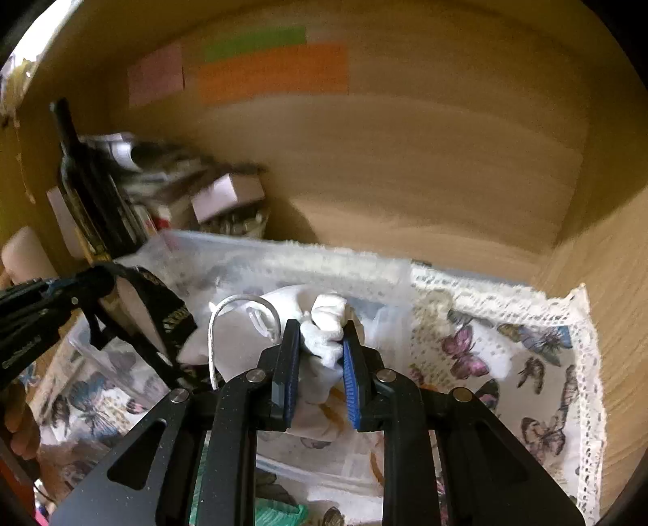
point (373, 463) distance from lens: 13 cm
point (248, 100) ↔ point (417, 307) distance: 32 cm
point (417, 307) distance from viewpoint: 24 cm
